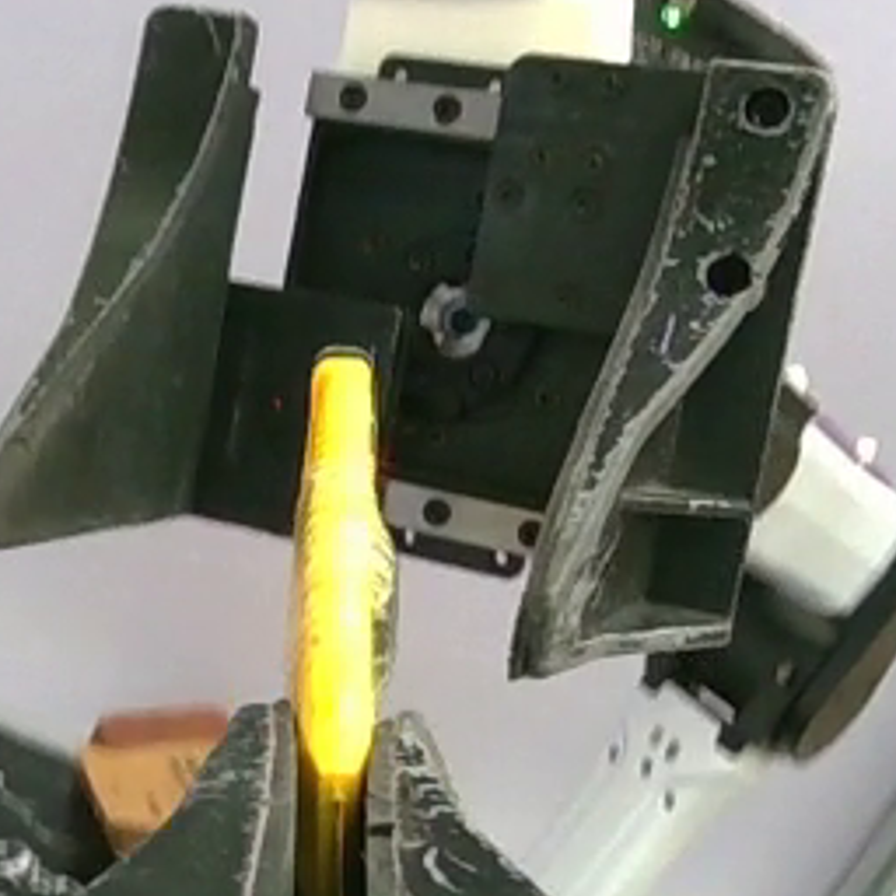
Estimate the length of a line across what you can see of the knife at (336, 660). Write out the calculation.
Physical span ≈ 1.1 cm
Edges: (292, 659), (387, 663)
Span in pixels = sqrt((387 - 292)^2 + (663 - 659)^2) = 95 px
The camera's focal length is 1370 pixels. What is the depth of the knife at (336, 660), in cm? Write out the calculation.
Distance = focal length * physical span / span in pixels = 1370 * 1.1 / 95 = 15.9 cm
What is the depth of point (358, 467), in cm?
18.6
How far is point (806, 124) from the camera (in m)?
0.23
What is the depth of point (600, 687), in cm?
94.8
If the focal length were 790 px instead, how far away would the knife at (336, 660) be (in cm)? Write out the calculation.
Distance = focal length * physical span / span in pixels = 790 * 1.1 / 95 = 9.1 cm
